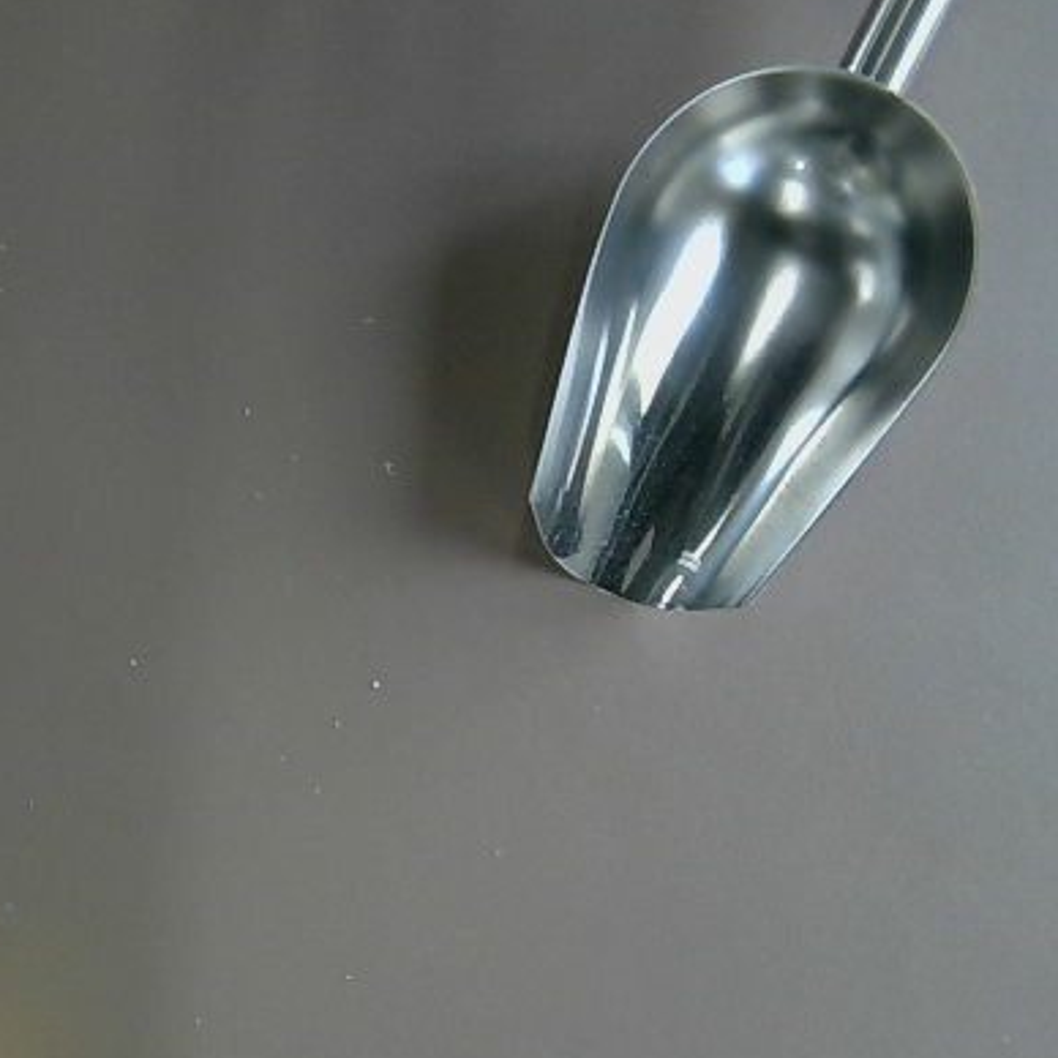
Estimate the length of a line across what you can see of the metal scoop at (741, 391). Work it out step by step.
Physical size ≈ 16.5 cm
Endpoints: (670, 606), (870, 6)
Apparent size = √((870 - 670)² + (606 - 6)²) = 632 px
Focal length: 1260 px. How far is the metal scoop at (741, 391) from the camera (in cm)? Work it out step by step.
Depth = focal length × physical size / apparent size = 1260 × 16.5 / 632 = 32.9 cm
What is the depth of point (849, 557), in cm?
37.2
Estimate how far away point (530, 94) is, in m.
0.36
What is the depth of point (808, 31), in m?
0.36
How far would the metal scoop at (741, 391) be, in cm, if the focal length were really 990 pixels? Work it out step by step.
Depth = focal length × physical size / apparent size = 990 × 16.5 / 632 = 25.8 cm
